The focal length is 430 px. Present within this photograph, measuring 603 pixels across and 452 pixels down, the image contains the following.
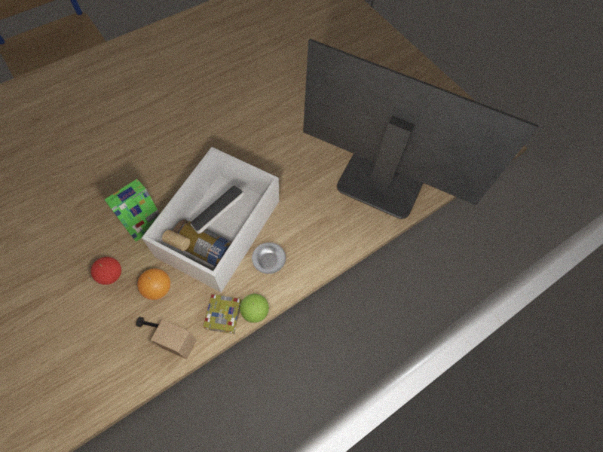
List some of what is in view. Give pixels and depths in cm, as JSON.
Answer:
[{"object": "box", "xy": [133, 209], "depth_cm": 103.8}, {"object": "cylinder", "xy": [176, 239], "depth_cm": 104.2}, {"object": "bowl", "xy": [268, 258], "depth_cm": 113.1}]

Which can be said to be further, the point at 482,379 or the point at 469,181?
the point at 482,379

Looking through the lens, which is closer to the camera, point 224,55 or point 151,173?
point 151,173

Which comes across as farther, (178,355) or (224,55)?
(224,55)

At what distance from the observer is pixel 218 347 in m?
1.029

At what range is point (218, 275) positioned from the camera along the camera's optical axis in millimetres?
1010

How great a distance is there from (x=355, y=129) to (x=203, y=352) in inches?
26.03

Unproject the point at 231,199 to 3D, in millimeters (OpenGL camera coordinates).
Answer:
(-170, 65, -1060)

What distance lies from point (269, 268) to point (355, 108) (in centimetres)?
45.1

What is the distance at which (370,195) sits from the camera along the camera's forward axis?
1220mm

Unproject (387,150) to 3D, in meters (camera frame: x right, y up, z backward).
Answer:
(0.211, 0.187, -1.072)

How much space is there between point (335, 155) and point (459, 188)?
0.370 meters

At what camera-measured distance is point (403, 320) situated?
78.18 inches

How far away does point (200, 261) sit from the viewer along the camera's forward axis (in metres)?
1.122

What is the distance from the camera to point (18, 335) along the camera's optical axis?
102.6 centimetres

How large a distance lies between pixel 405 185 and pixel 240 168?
470mm

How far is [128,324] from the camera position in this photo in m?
1.046

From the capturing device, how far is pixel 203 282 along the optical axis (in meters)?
1.087
